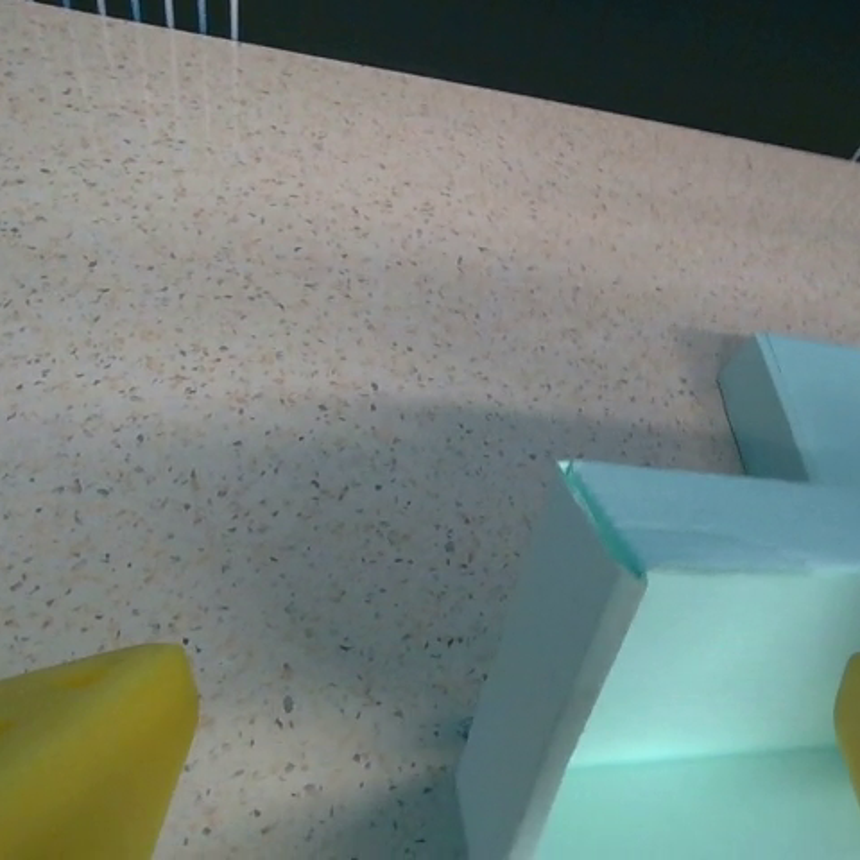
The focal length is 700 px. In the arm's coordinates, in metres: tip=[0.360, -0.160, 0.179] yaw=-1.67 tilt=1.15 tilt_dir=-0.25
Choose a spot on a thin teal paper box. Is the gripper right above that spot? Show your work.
Thin teal paper box: at (690, 617)
Where the gripper would land: (345, 841)
Offset right in the image ≈ 0.078 m
Offset up in the image ≈ 0.050 m
Image right, in the arm's axes = (cos(yaw), sin(yaw)) = (cos(-1.67), sin(-1.67)) = (-0.099, -0.995)
Image up, in the arm's axes = (-sin(yaw), cos(yaw)) = (0.995, -0.099)
Move = offset right * image right + offset up * image up = 0.078 * (-0.099, -0.995) + 0.050 * (0.995, -0.099) = (0.042, -0.083) m
New position = tip + move = (0.360, -0.160) + (0.042, -0.083) = (0.402, -0.243) m
Distance to move = sqrt(0.042^2 + (-0.083)^2) = 0.093 m
Lined up (within 0.02 m)? 0.093 >= 0.02, so no
